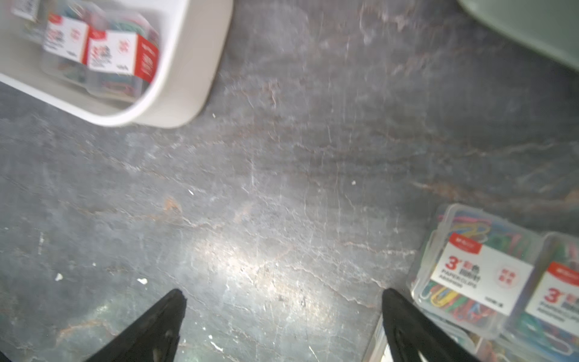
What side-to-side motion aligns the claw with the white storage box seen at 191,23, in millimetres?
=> left 60 mm
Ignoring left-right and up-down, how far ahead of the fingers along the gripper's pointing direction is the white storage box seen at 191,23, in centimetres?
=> roughly 9.4 cm
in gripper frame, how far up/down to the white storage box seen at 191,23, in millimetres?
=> up 114 mm
